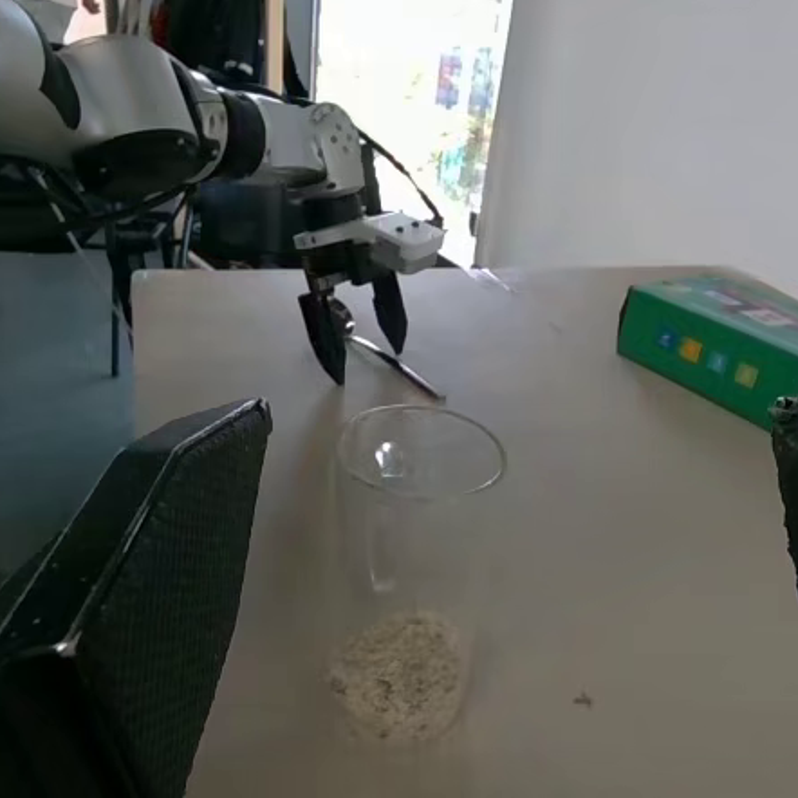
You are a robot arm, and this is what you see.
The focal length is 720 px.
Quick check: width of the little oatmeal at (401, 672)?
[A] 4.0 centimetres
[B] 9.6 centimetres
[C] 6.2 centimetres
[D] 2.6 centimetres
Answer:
[C]
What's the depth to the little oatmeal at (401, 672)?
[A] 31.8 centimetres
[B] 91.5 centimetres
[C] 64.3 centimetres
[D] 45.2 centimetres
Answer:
[A]
